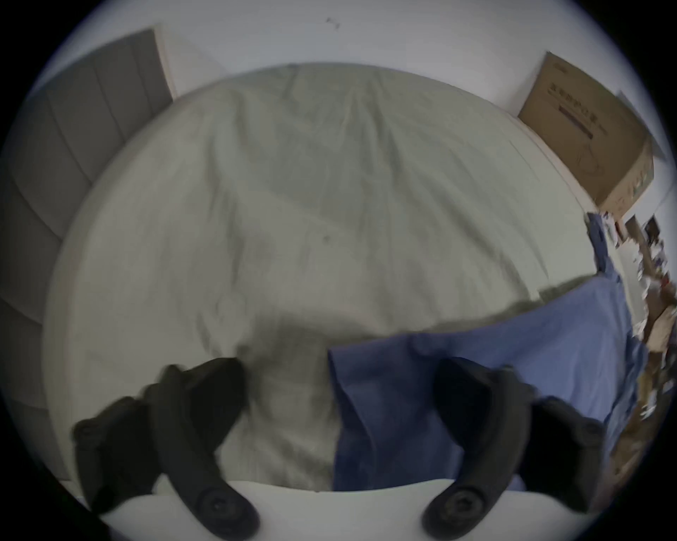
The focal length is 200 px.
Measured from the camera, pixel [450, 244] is 10.6cm away.
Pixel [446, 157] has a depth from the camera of 14.8cm.
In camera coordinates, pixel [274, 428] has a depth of 6.5cm.
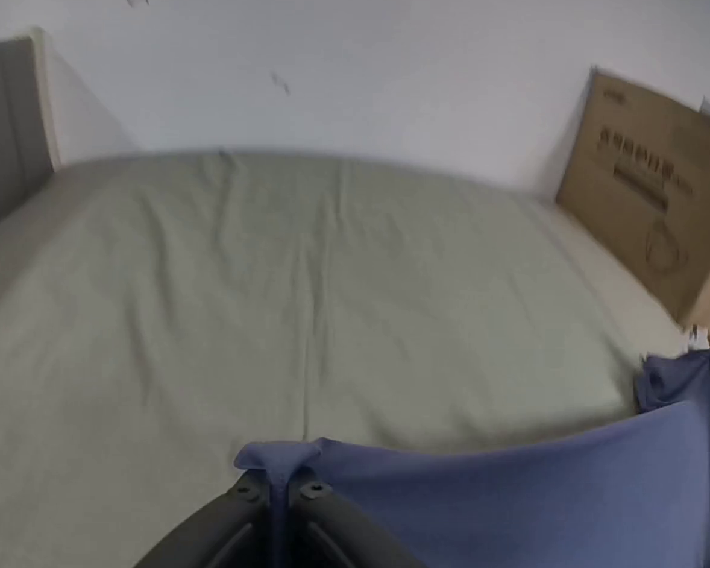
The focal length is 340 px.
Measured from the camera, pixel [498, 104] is 85.8cm away.
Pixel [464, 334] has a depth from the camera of 35.7cm.
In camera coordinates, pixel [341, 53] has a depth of 71.2cm.
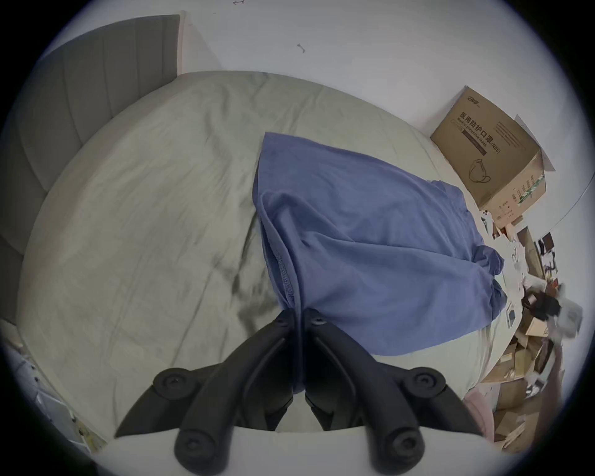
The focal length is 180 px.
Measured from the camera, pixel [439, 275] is 21.5cm away.
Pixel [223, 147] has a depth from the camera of 23.5cm.
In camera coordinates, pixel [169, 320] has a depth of 11.9cm.
